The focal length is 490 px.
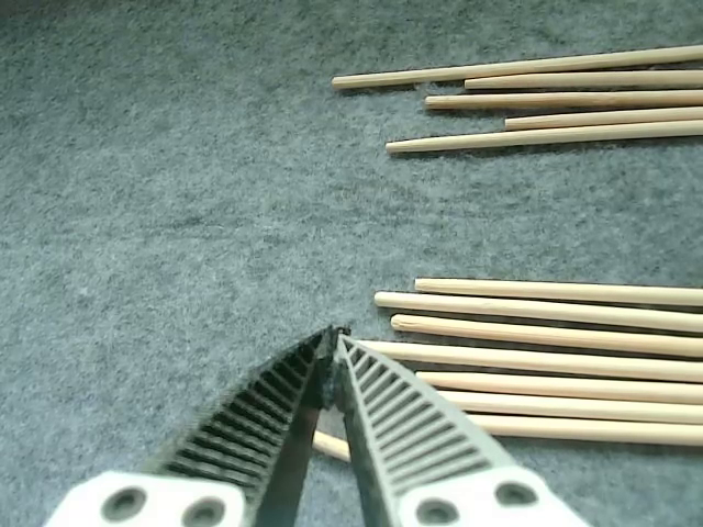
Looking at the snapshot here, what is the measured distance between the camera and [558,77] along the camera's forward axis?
211 mm

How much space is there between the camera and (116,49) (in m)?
0.31

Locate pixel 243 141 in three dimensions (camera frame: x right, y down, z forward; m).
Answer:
(-0.054, -0.060, 0.246)

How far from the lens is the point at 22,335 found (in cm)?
22.3

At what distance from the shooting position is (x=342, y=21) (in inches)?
10.65

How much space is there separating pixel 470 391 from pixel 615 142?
0.11m

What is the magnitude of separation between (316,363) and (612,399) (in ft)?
0.32

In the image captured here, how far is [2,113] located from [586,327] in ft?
1.14

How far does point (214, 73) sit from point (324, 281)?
152 millimetres

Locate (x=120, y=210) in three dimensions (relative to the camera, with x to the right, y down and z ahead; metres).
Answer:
(-0.114, -0.026, 0.245)

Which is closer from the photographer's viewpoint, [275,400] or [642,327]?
[275,400]

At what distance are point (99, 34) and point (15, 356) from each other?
21.9cm

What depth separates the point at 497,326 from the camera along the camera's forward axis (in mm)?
169

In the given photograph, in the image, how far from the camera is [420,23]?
0.835 ft

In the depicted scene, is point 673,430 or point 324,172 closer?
point 673,430

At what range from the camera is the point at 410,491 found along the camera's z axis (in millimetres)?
76

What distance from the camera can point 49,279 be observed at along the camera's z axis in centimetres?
23.5

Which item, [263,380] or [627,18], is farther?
[627,18]

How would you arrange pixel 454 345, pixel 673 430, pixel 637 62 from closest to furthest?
1. pixel 673 430
2. pixel 454 345
3. pixel 637 62

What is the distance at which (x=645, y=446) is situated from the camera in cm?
14.7

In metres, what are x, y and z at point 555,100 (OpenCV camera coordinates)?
(0.084, -0.067, 0.206)

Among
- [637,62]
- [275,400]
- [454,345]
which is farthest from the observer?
[637,62]

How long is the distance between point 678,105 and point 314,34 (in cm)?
17.8
